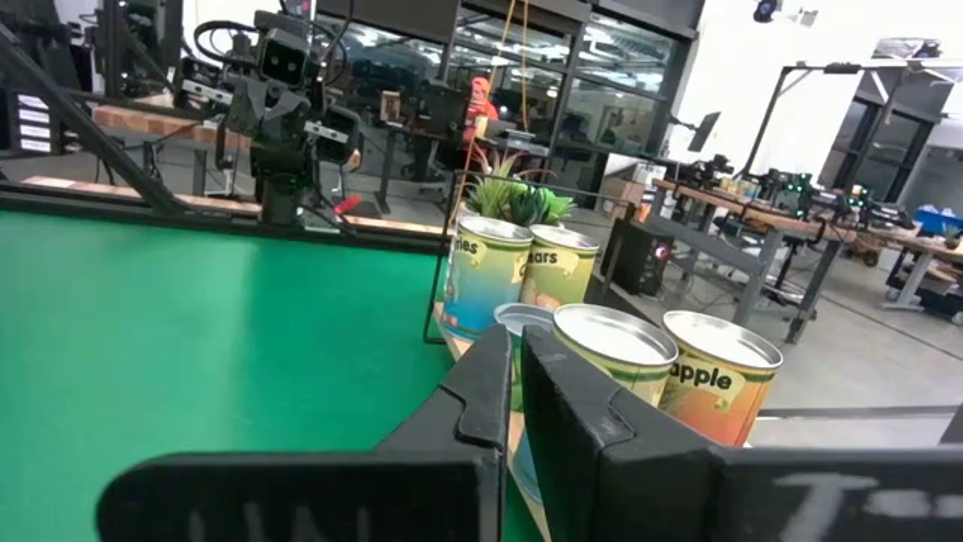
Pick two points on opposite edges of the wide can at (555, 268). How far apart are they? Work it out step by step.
Physical size ≈ 5.9 cm
Endpoints: (528, 264), (591, 274)
Size in pixels = √((591 - 528)² + (274 - 264)²) = 64 px
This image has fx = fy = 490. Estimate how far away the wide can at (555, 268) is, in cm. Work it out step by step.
Depth = focal length × physical size / size in pixels = 490 × 5.9 / 64 = 45.2 cm
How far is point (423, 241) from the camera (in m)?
0.810
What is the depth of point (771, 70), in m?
5.058
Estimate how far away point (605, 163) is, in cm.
537.5
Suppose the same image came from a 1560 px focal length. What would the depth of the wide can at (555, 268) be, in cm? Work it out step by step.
Depth = focal length × physical size / size in pixels = 1560 × 5.9 / 64 = 143.8 cm
